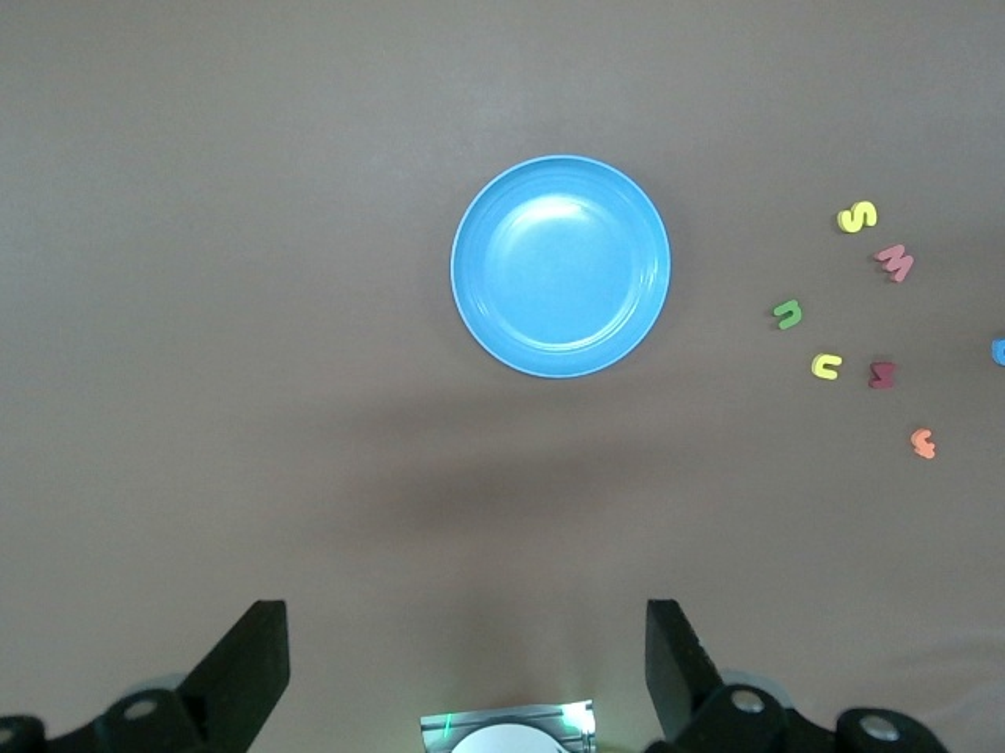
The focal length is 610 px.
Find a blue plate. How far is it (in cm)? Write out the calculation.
Position in the image: (559, 262)
Opposite edges: (560, 156), (560, 377)
Size in pixels = 377 − 156 = 221 px
Physical size ≈ 19.7 cm
Distance = focal length × physical size ÷ size in pixels = 610 × 19.7 ÷ 221 = 54.4 cm
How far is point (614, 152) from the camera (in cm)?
54.7
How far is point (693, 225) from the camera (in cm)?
56.3
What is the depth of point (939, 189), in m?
0.56
